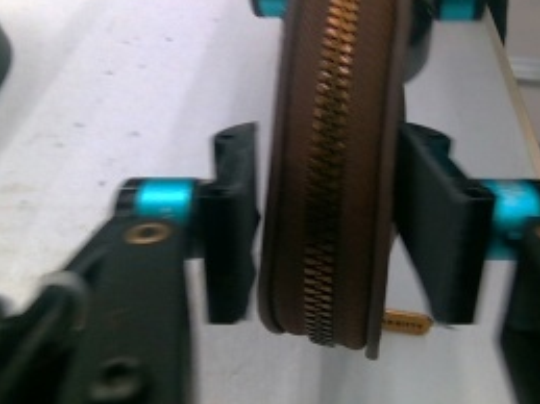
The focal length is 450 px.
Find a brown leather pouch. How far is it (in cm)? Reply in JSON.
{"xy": [347, 21], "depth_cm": 9.2}
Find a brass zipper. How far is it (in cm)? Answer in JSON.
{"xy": [332, 101], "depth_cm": 9.1}
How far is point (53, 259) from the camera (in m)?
0.185
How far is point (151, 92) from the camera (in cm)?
25.0
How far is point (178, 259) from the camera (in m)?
0.067
